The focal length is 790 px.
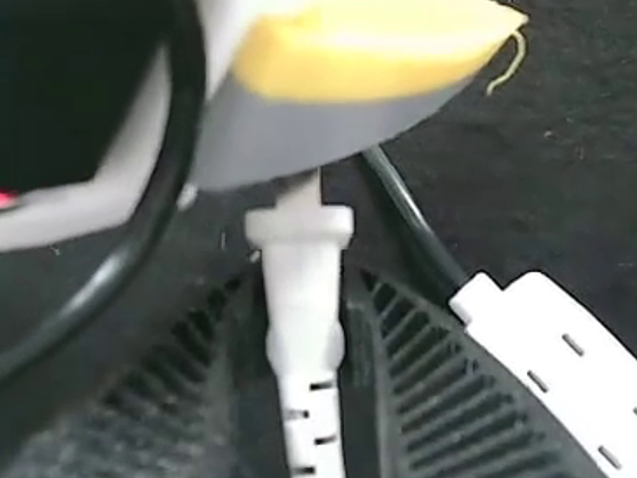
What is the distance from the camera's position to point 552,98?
21.9 centimetres

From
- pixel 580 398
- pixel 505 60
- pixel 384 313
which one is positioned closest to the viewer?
pixel 384 313

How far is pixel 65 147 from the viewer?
8.6 centimetres

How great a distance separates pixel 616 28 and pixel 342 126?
0.516ft

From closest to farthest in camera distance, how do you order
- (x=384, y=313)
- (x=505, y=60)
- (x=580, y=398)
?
(x=384, y=313)
(x=580, y=398)
(x=505, y=60)

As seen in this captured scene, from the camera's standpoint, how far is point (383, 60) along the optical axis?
0.320ft

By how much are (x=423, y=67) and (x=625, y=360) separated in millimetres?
106

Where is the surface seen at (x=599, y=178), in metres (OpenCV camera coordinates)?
(0.077, -0.016, 0.213)

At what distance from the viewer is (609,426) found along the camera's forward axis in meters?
0.176

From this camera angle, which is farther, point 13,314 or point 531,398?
point 13,314

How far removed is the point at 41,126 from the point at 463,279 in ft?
0.460

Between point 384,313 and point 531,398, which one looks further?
point 384,313

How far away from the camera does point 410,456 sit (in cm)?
9.1

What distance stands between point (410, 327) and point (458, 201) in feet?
0.336

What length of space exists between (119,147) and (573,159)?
0.155 metres

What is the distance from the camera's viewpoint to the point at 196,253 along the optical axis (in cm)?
20.6

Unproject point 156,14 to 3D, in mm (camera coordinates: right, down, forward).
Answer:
(-16, -22, 77)

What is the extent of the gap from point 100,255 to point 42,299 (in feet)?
0.055

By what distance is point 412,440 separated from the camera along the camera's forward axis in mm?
94

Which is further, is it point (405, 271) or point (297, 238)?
point (405, 271)

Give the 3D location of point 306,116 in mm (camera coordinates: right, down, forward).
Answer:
(-2, -15, 96)

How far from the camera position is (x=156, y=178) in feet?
0.293

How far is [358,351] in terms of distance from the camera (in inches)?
4.70
